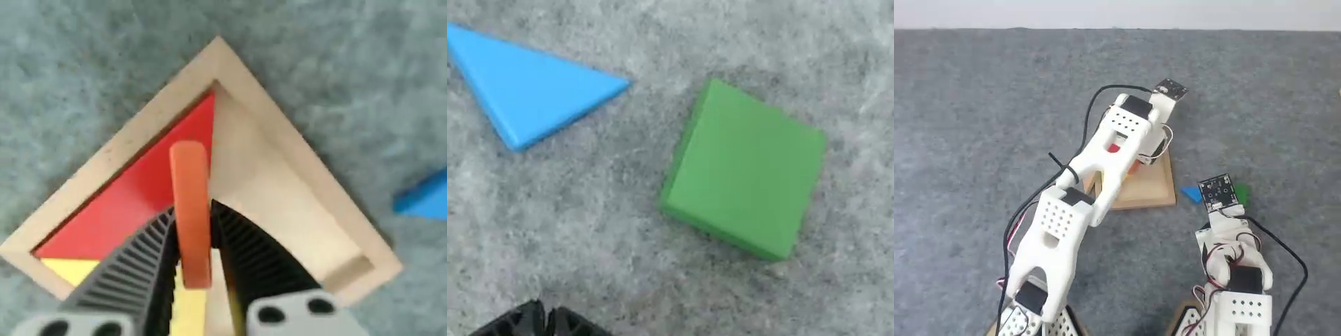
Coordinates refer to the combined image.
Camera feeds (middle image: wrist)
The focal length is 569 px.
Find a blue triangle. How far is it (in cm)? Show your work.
Position in the image: (528, 90)
Opposite edges: (506, 144), (535, 49)
Apparent size = √((535 - 506)² + (144 - 49)²) = 99 px
Actual size ≈ 2.4 cm
Distance = focal length · actual size / apparent size = 569 · 2.4 / 99 = 13.8 cm
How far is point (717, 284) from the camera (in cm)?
14.8
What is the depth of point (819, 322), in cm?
15.3
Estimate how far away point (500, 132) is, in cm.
13.5
